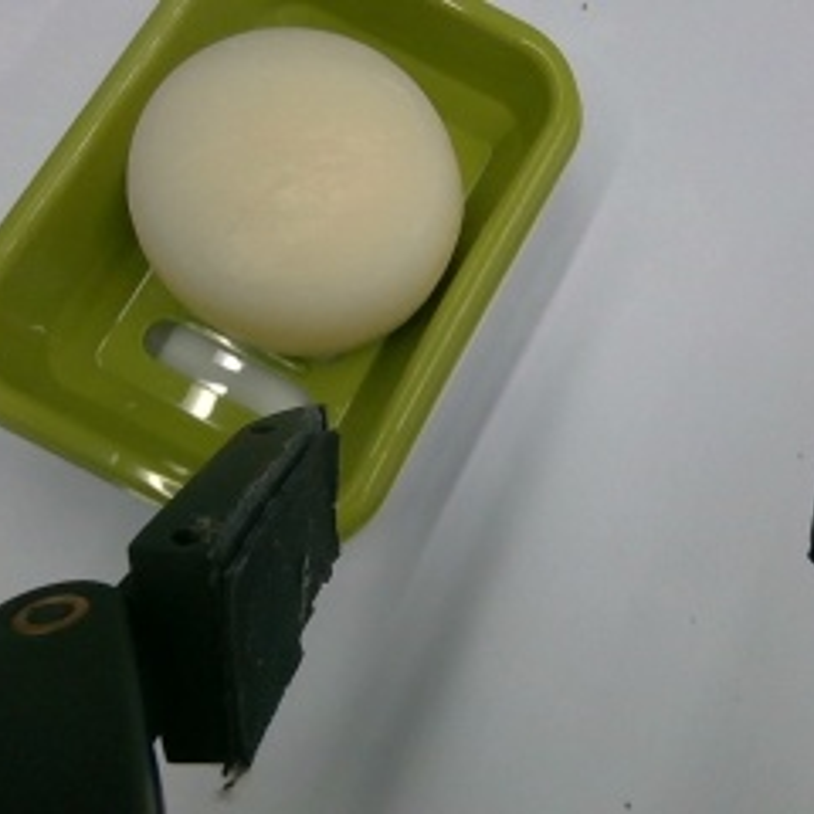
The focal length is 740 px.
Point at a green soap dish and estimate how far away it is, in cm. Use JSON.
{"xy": [66, 317], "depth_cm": 16.2}
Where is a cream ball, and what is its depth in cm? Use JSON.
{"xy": [293, 181], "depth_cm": 14.1}
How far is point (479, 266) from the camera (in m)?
0.16
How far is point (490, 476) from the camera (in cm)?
18.3
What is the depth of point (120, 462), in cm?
14.2
